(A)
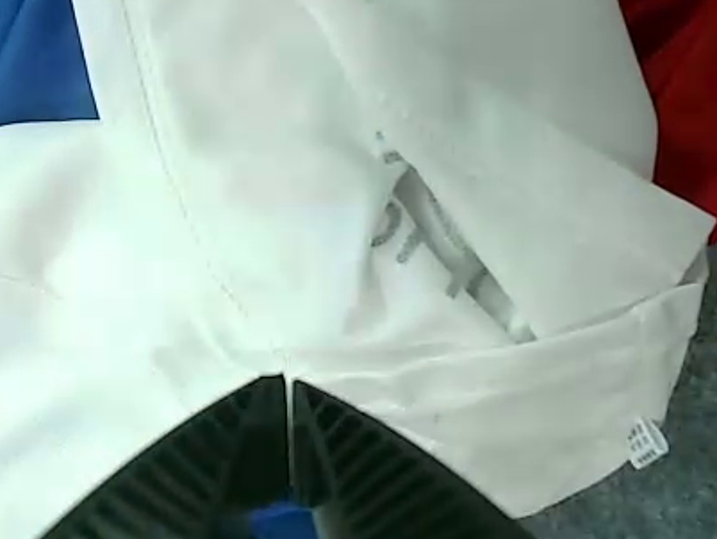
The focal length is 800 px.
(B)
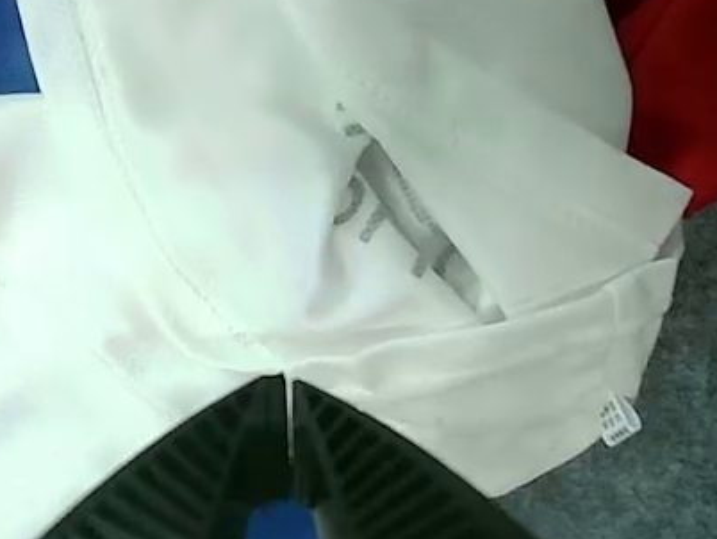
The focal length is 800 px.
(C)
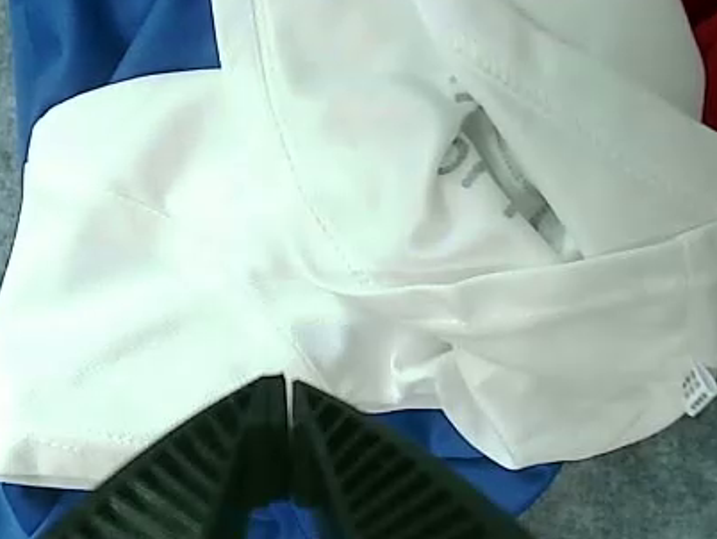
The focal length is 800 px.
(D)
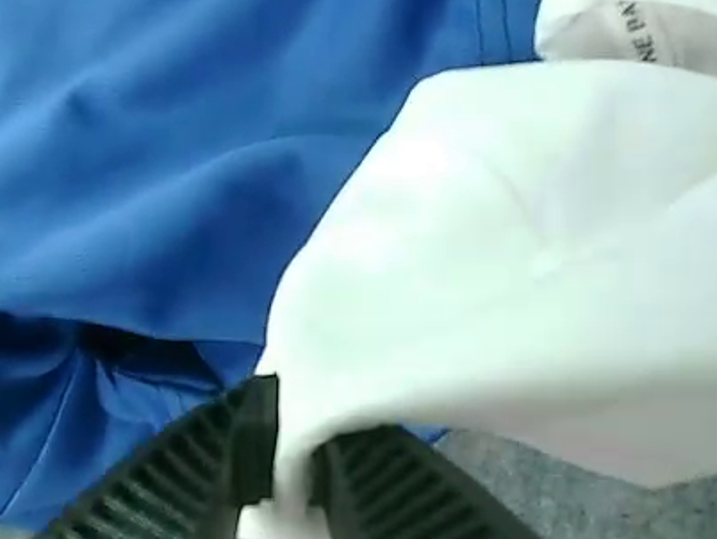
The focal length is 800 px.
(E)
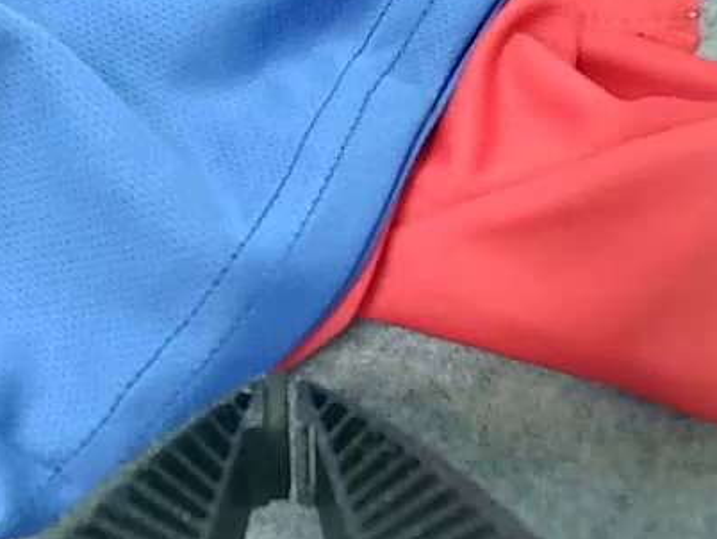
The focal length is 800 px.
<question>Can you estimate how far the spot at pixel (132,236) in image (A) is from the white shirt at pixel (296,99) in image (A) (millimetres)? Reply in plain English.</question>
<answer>Estimated: 53 millimeters.</answer>
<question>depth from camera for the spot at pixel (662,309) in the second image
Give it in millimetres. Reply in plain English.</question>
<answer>187 millimeters, roughly.</answer>
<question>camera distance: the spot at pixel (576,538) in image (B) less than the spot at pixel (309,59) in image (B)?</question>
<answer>No.</answer>
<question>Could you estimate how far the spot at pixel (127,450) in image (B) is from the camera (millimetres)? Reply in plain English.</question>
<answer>199 millimeters, roughly.</answer>
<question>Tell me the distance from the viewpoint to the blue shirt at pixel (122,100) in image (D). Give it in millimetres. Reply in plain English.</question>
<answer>Roughly 214 millimeters.</answer>
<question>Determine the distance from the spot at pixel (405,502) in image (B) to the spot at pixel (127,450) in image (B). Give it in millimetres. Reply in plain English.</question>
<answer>Roughly 118 millimeters.</answer>
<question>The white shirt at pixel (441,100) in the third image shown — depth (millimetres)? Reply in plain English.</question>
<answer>214 millimeters, roughly.</answer>
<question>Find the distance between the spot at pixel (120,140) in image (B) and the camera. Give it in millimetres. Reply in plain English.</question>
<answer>It's about 177 millimeters away.</answer>
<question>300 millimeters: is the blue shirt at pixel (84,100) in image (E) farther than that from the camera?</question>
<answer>No.</answer>
